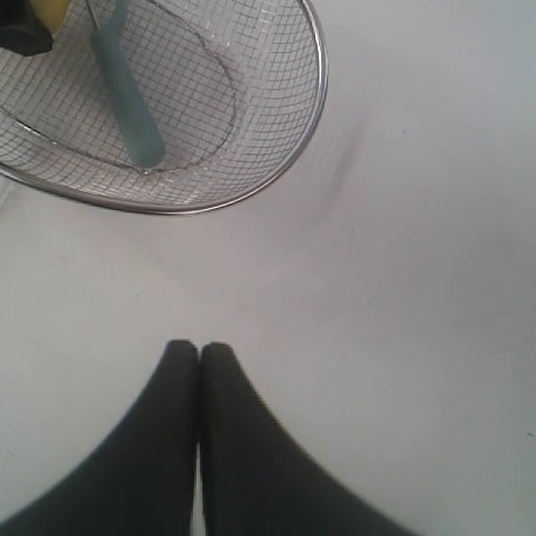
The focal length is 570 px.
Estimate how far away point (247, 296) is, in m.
0.378
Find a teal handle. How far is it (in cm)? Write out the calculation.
Pixel: (144, 143)
Edges: (111, 102), (140, 91)
Size in the image = sqrt((140 - 111)^2 + (102 - 91)^2) = 31 px
True size ≈ 2.1 cm
Depth = focal length * true size / size in the image = 570 * 2.1 / 31 = 38.6 cm
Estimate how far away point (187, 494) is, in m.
0.086
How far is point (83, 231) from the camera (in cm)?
37.7
